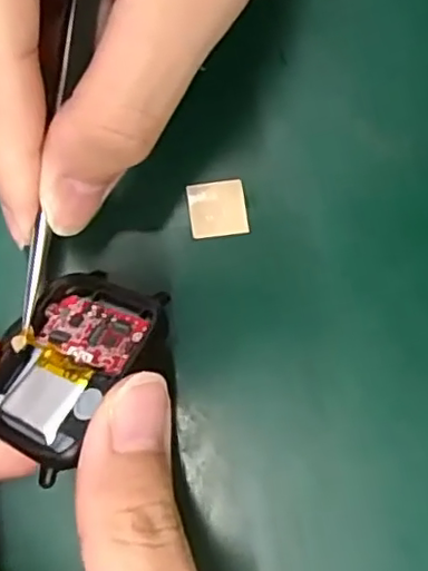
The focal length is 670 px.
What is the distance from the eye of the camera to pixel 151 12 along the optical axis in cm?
13.3

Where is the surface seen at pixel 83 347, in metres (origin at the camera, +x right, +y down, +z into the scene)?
(-0.031, 0.014, 0.163)

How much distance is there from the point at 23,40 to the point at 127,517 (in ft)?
0.316

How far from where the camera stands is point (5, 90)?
0.136 metres

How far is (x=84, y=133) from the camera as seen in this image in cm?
14.3

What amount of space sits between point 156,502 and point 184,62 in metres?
0.091

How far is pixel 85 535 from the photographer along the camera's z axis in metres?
0.135

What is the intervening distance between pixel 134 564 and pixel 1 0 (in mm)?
110

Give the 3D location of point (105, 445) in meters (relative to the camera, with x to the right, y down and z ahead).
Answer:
(-0.022, 0.031, 0.139)

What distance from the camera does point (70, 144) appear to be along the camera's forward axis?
146 millimetres

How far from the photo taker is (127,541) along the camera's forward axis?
132 mm

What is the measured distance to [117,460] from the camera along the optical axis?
139 mm

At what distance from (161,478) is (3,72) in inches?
3.51

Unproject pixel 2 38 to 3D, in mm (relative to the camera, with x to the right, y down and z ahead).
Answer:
(-42, -50, 129)

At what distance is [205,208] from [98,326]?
0.044 m

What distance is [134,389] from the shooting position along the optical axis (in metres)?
0.143

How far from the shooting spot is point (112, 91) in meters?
0.140
